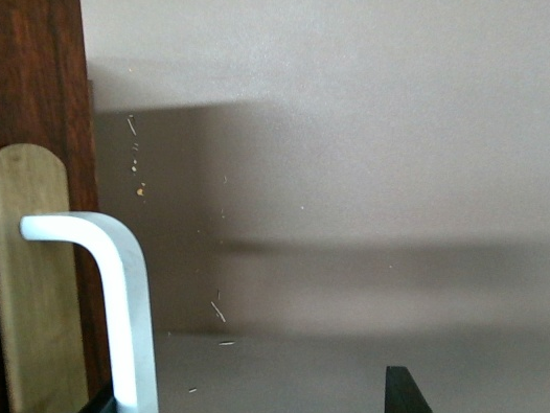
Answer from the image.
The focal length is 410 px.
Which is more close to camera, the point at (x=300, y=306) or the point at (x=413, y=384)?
the point at (x=413, y=384)
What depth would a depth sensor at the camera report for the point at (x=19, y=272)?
approx. 5.0 in
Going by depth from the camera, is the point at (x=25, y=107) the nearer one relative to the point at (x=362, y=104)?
yes
